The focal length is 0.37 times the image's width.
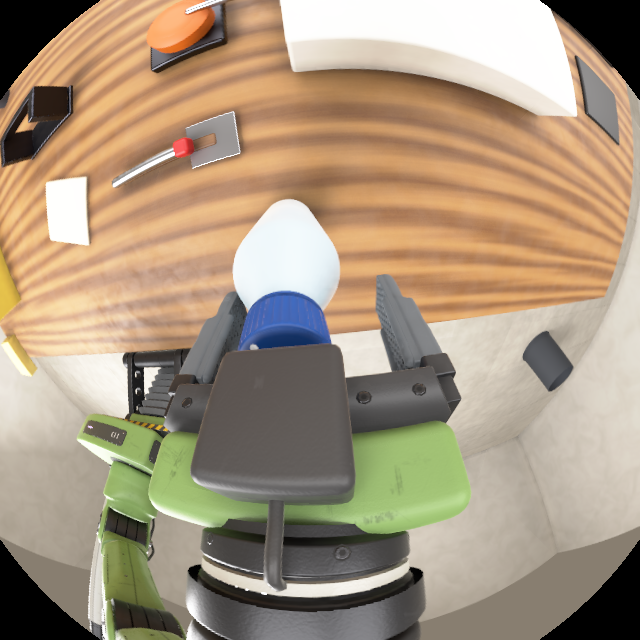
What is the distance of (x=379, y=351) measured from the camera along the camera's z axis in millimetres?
1497

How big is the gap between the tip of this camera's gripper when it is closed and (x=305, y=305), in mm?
81

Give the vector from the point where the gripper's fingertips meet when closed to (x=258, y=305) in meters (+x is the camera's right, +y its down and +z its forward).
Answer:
(-0.014, 0.009, -0.078)

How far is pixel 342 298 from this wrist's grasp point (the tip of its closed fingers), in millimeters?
212

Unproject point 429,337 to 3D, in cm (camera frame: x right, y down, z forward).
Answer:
(4.9, 0.8, 9.6)

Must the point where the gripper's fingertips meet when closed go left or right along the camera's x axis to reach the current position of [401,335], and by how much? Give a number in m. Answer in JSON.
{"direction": "right", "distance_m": 0.044}

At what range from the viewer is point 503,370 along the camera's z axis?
5.776 feet

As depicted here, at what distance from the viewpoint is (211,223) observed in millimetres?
283

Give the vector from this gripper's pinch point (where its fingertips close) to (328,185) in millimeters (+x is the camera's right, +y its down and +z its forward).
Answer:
(18, -157, 105)

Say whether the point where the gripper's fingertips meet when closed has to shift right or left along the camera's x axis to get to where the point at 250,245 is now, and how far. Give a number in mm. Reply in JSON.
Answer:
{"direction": "left", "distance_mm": 29}

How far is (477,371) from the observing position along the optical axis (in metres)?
1.72

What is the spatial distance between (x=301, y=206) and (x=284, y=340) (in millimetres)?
185

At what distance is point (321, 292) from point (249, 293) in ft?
0.11

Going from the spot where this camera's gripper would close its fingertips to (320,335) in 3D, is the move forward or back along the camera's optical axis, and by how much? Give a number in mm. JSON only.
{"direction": "back", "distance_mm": 88}

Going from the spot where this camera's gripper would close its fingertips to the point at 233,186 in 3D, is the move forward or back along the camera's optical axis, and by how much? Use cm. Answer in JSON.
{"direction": "forward", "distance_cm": 9.8}

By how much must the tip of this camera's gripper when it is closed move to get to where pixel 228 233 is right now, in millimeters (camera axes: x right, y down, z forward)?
(-120, -107, 137)

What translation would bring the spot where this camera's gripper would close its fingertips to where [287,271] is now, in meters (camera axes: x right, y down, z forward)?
(-0.006, -0.007, -0.061)

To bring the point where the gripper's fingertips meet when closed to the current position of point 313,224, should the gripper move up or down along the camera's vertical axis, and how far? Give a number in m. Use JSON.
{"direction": "up", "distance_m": 0.042}

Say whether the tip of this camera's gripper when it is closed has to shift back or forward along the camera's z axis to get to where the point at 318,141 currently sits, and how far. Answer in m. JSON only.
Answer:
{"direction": "forward", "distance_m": 0.070}
